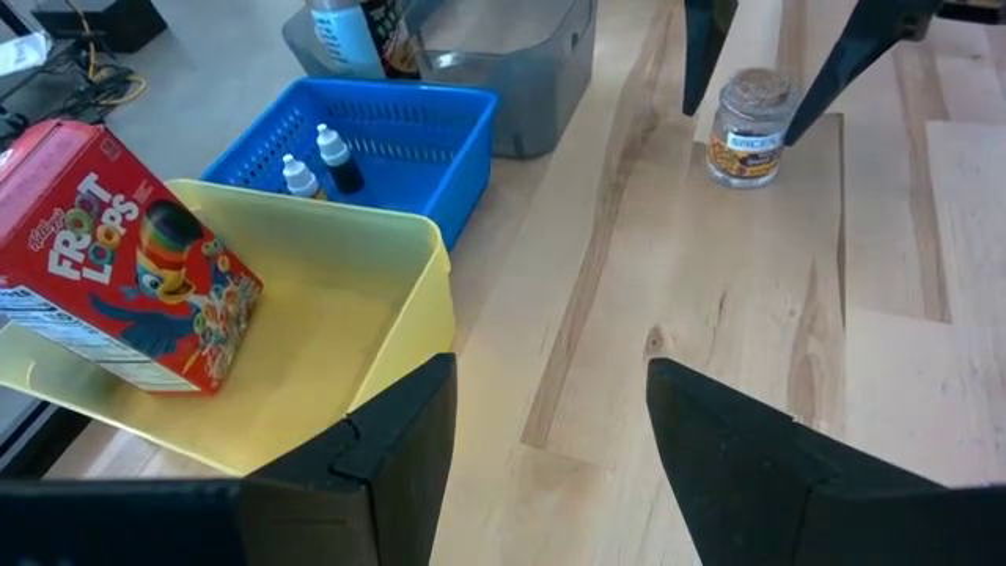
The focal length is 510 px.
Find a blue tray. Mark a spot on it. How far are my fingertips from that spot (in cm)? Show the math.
Where the fingertips would meet: pixel (554, 376), depth ≈ 11.0 cm
Blue tray: pixel (414, 126), depth ≈ 33.3 cm
Ahead = object depth - fingertip depth = 33.3 - 11.0 = 22.3 cm
Right of the fingertips ≈ -7.1 cm
Down from the fingertips ≈ -12.5 cm
Total distance = √(ahead² + right² + down²) = √(22.3² + (-7.1)² + (-12.5)²) = 26.5 cm
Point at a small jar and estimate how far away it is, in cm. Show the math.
Location: (760, 95)
Opposite edges: (733, 188), (767, 70)
Apparent size = √((767 - 733)² + (188 - 70)²) = 123 px
Actual size ≈ 6.5 cm
Distance from the camera = focal length · actual size / apparent size = 510 · 6.5 / 123 = 27.0 cm
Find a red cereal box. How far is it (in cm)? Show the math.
Location: (123, 282)
Opposite edges: (70, 347), (157, 180)
Apparent size = √((157 - 70)² + (347 - 180)²) = 188 px
Actual size ≈ 8.3 cm
Distance from the camera = focal length · actual size / apparent size = 510 · 8.3 / 188 = 22.5 cm
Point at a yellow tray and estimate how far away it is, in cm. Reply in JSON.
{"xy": [354, 313], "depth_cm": 28.9}
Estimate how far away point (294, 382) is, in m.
0.269
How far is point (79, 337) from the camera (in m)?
0.217
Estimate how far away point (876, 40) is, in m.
0.233
